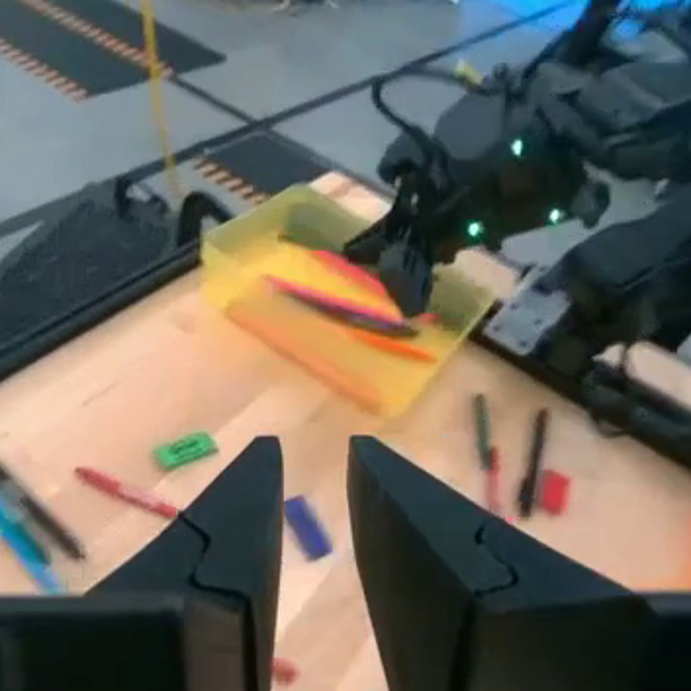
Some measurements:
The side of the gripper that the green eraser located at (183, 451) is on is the left.
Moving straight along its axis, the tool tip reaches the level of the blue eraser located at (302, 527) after 312 mm.
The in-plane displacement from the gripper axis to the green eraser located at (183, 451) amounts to 73 mm left and 188 mm down.
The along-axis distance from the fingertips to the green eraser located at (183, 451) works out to 356 mm.
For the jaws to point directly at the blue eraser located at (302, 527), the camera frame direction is down.
